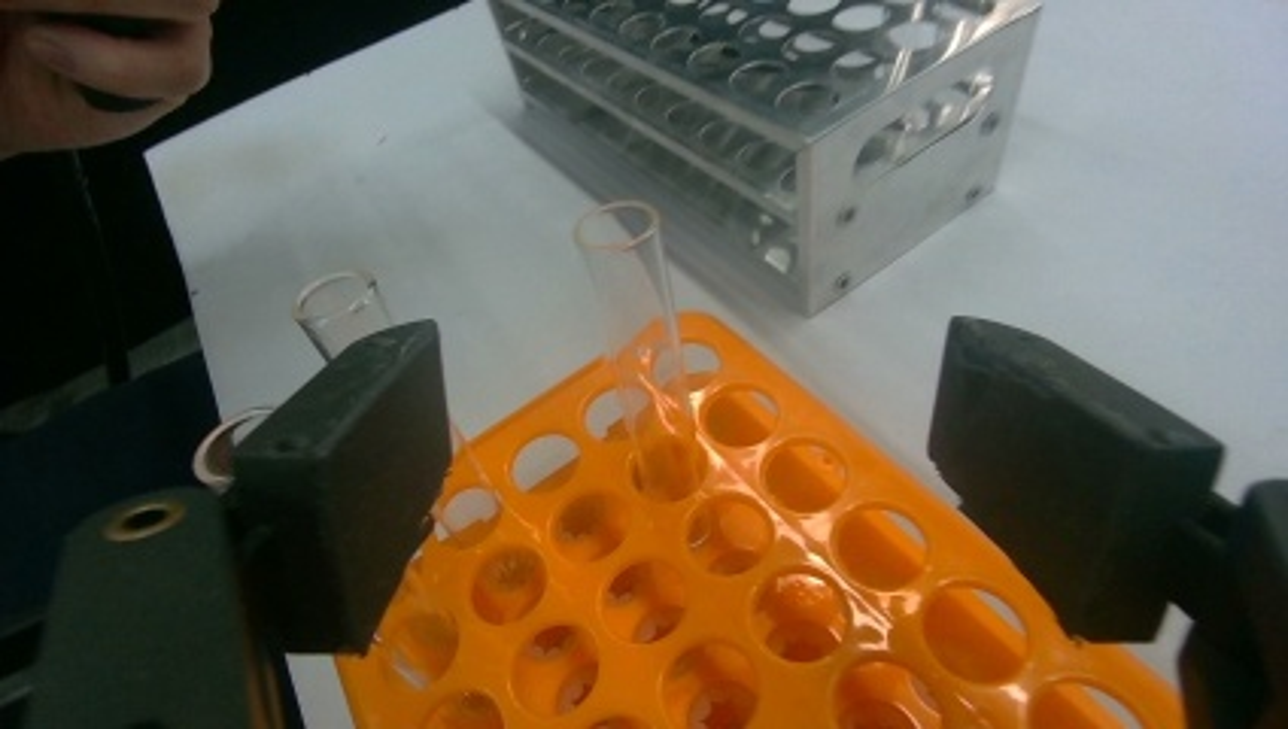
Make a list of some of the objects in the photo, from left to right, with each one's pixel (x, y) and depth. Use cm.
1. clear glass test tube: [341, 308]; 11.2 cm
2. clear glass test tube: [478, 499]; 16.1 cm
3. orange plastic test tube rack: [809, 578]; 13.4 cm
4. silver metal test tube rack: [824, 141]; 19.1 cm

